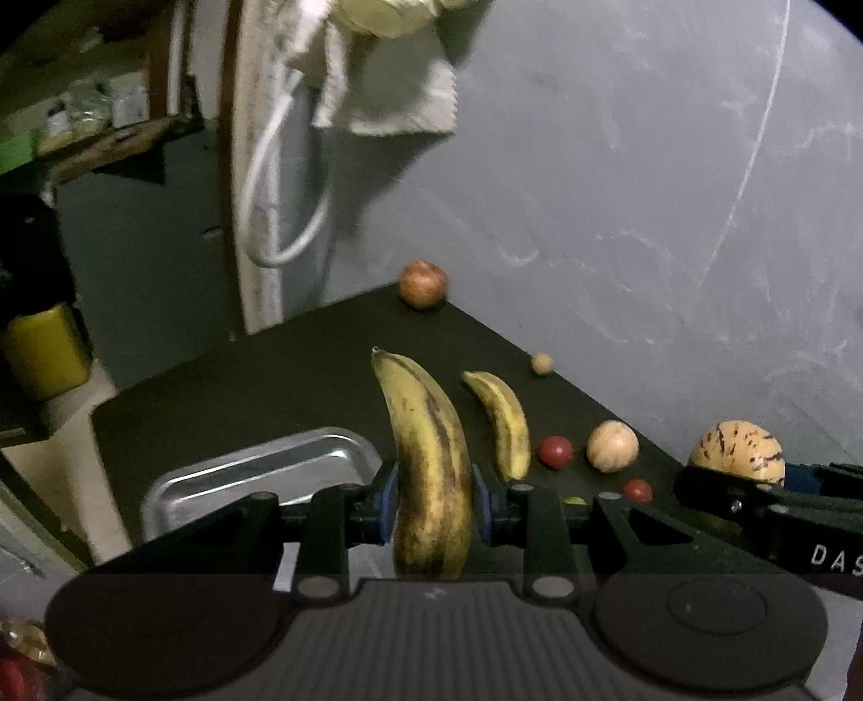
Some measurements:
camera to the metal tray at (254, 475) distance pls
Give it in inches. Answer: Estimated at 12 inches.
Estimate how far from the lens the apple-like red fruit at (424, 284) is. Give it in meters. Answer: The apple-like red fruit at (424, 284) sits about 0.50 meters away.
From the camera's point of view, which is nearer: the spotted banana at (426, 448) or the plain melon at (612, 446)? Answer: Looks like the spotted banana.
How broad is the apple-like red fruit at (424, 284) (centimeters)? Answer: That'd be about 7 centimeters.
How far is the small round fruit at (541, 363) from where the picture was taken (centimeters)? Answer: Roughly 46 centimeters.
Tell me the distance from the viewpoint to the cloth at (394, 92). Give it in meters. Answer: The cloth at (394, 92) sits about 0.41 meters away.
